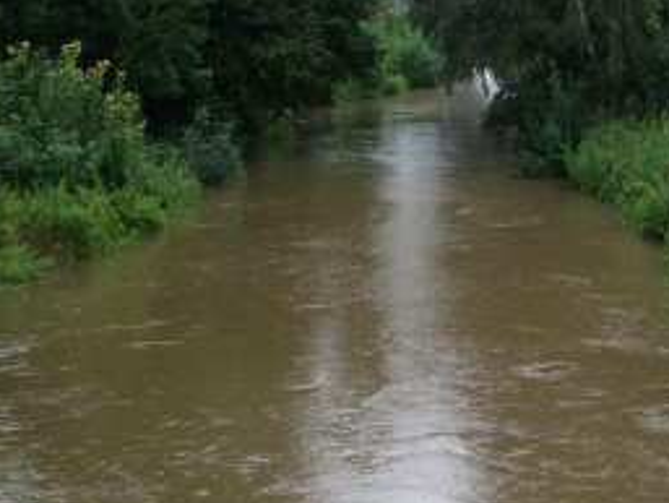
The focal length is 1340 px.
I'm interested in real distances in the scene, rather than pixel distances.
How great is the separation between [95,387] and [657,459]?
15.9 feet

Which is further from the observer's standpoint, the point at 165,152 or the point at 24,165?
the point at 165,152

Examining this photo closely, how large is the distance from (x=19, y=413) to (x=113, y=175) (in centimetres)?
1024

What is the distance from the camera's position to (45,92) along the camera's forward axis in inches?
807

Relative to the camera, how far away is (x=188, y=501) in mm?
8548

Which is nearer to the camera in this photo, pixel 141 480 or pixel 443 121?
pixel 141 480

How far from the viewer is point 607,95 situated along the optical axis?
85.8 feet

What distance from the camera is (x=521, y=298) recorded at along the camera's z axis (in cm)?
1457

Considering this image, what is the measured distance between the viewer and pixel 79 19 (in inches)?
1004

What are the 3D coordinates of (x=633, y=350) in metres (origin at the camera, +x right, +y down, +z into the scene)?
(2.73, 0.90, 12.07)

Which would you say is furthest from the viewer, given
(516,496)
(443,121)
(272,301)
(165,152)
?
(443,121)

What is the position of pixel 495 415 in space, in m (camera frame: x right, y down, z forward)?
(1.24, 1.26, 10.17)

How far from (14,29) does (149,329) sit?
1281 centimetres

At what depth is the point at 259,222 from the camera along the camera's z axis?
68.4 ft

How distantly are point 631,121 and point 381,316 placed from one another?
487 inches

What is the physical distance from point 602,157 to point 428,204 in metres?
3.16

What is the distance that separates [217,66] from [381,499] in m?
19.8

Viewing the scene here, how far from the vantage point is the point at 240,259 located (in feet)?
57.8

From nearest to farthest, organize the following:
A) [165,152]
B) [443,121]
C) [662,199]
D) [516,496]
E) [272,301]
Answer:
[516,496]
[272,301]
[662,199]
[165,152]
[443,121]

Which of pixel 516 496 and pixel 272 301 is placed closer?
pixel 516 496

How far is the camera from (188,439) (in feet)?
32.3

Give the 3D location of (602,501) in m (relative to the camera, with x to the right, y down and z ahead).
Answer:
(1.68, 1.57, 8.27)

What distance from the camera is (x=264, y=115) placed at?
103ft
